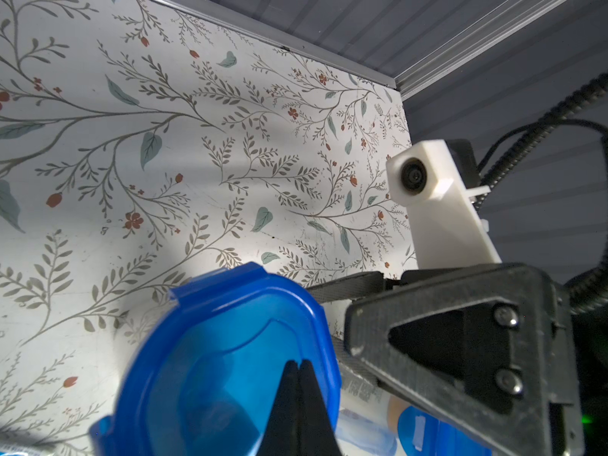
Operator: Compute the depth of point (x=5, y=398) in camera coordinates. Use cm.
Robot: 14.1
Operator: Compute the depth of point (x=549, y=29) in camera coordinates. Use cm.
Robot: 41.5
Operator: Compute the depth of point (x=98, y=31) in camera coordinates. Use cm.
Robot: 20.0
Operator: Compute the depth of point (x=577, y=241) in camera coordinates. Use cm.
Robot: 42.1
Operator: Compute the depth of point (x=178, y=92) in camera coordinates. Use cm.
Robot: 23.5
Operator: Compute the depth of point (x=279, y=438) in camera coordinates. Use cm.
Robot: 6.2
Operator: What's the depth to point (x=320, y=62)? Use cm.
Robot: 39.0
